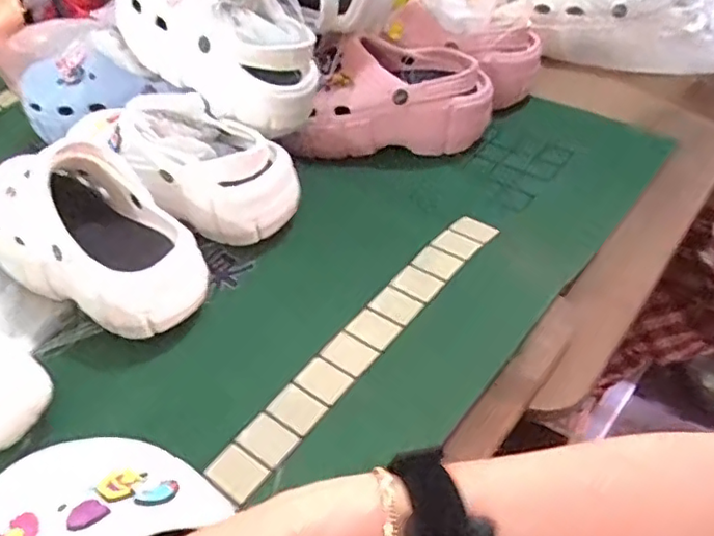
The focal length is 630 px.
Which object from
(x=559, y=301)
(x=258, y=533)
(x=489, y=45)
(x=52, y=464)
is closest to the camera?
(x=258, y=533)

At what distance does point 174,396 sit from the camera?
0.522 m

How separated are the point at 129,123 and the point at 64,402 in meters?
0.246

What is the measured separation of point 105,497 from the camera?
0.341 meters

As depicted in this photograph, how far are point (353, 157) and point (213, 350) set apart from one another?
0.921ft

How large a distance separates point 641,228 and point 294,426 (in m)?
0.360

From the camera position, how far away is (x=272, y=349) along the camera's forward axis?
22.14 inches

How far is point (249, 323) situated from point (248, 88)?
0.727 ft

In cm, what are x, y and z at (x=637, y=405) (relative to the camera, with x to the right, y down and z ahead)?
(54.5, 26.7, 121.7)

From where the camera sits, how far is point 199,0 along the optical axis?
58.5cm

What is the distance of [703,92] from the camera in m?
0.714

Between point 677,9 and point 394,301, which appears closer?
point 394,301

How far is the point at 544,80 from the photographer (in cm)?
74.3

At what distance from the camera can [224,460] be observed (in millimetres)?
443

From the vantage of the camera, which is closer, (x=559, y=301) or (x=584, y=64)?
(x=559, y=301)

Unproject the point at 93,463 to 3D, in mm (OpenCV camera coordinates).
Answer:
(-157, 117, 374)

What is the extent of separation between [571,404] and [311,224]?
284 mm

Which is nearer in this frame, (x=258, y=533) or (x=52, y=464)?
(x=258, y=533)

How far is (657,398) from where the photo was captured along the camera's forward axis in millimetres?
1190

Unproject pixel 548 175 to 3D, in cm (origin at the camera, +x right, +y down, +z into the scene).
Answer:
(20.0, -9.7, 65.4)

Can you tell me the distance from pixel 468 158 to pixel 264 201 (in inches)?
9.77

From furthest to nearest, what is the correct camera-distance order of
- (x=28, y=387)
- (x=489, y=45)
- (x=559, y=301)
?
(x=489, y=45), (x=559, y=301), (x=28, y=387)

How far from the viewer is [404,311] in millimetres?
528
